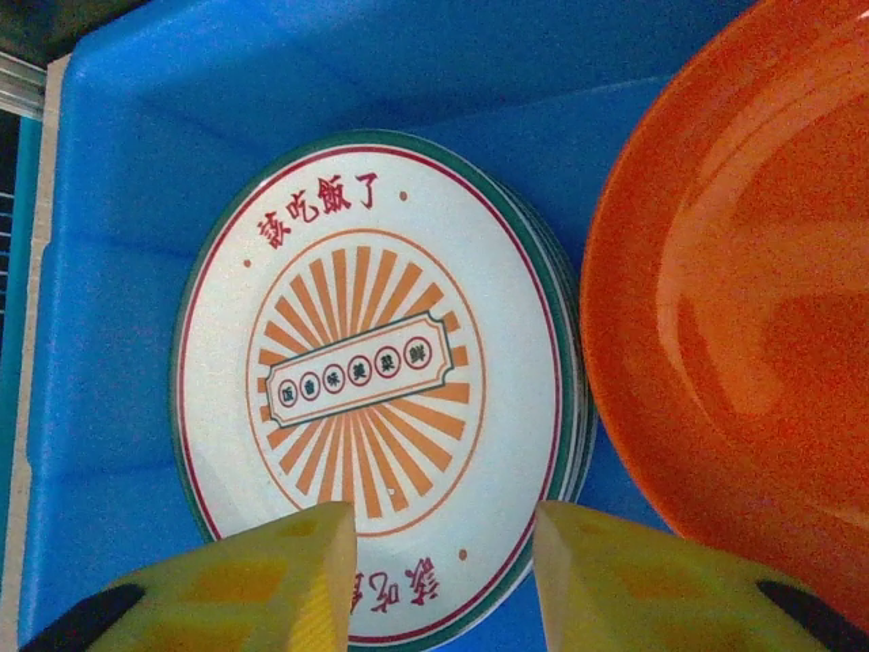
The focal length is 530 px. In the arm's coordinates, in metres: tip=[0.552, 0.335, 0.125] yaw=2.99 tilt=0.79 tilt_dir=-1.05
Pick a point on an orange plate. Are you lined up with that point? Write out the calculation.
Orange plate: at (733, 300)
Going straight down, the gripper lands at: (572, 479)
Error right in the image: about 0.044 m
Error up in the image: about 0.046 m
Image right, in the arm's axes = (cos(yaw), sin(yaw)) = (cos(2.99), sin(2.99)) = (-0.989, 0.151)
Image up, in the arm's axes = (-sin(yaw), cos(yaw)) = (-0.151, -0.989)
Move = error right * image right + error up * image up = 0.044 * (-0.989, 0.151) + 0.046 * (-0.151, -0.989) = (-0.050, -0.039) m
Goal = tip + move = (0.552, 0.335) + (-0.050, -0.039) = (0.502, 0.296) m
Distance to move = sqrt((-0.050)^2 + (-0.039)^2) = 0.063 m
Lined up (within 0.02 m)? 0.063 >= 0.02, so no
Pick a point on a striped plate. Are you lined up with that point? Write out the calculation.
Striped plate: at (368, 382)
Going straight down, the gripper lands at: (572, 479)
Error right in the image: about -0.074 m
Error up in the image: about 0.029 m
Image right, in the arm's axes = (cos(yaw), sin(yaw)) = (cos(2.99), sin(2.99)) = (-0.989, 0.151)
Image up, in the arm's axes = (-sin(yaw), cos(yaw)) = (-0.151, -0.989)
Move = error right * image right + error up * image up = -0.074 * (-0.989, 0.151) + 0.029 * (-0.151, -0.989) = (0.069, -0.040) m
Goal = tip + move = (0.552, 0.335) + (0.069, -0.040) = (0.621, 0.295) m
Distance to move = sqrt(0.069^2 + (-0.040)^2) = 0.080 m
Lined up (within 0.02 m)? 0.080 >= 0.02, so no
